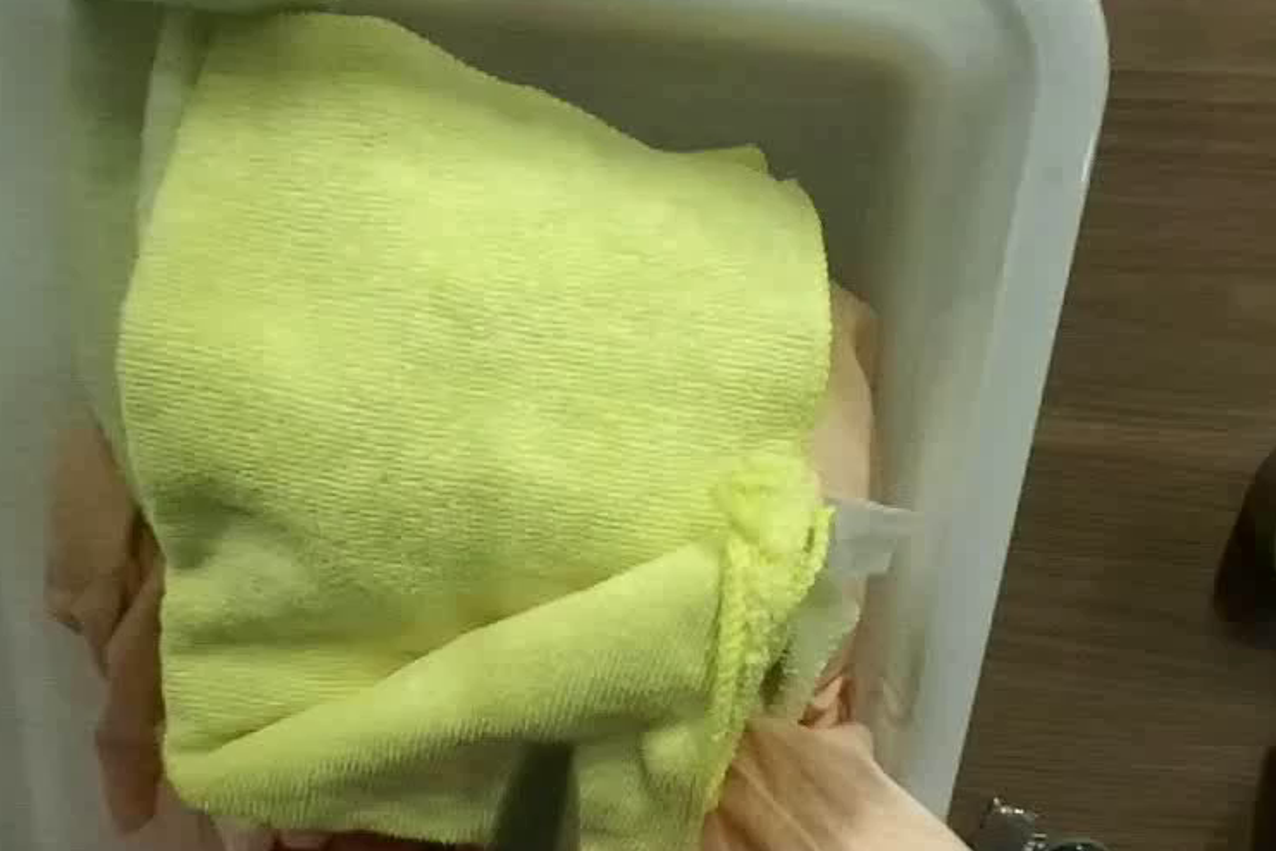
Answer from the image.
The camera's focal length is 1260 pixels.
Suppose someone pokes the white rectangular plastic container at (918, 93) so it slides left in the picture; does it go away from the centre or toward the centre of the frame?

toward the centre

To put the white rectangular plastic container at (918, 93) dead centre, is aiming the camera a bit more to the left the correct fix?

no

